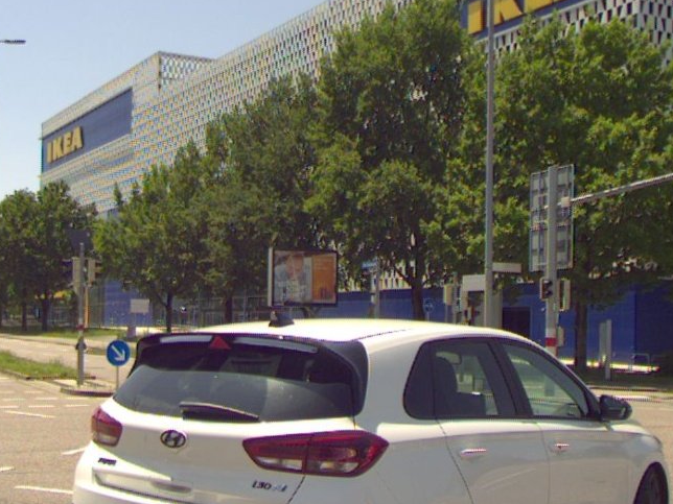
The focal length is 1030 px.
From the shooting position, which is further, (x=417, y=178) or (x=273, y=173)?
(x=273, y=173)

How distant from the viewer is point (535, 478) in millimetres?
5208

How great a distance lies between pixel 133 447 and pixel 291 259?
160ft

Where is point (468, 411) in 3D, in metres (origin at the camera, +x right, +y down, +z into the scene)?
(0.60, 0.72, 4.89)

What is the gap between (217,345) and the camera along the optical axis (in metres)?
3.88

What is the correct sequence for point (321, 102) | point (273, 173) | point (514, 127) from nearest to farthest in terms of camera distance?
point (514, 127)
point (321, 102)
point (273, 173)

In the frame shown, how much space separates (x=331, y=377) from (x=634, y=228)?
40.4m

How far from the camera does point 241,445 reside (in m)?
3.65

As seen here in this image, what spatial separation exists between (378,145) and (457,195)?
1163 cm

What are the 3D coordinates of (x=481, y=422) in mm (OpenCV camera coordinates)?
(649, 754, 4840)

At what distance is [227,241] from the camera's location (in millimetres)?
64204

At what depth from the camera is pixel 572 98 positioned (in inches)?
1875

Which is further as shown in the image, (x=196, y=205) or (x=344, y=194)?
(x=196, y=205)

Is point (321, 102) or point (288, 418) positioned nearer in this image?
point (288, 418)

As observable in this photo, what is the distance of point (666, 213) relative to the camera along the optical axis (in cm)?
4662

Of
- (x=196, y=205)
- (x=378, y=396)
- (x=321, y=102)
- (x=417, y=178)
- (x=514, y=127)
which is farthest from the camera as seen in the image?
(x=196, y=205)

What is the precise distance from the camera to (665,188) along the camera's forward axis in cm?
4347

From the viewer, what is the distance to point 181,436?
3652mm

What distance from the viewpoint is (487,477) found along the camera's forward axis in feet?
15.6

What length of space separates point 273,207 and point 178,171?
703 inches

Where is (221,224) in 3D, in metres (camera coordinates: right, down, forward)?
(-7.51, -1.65, 65.82)

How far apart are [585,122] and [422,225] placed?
8.57 meters

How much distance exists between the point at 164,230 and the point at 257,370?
236 feet
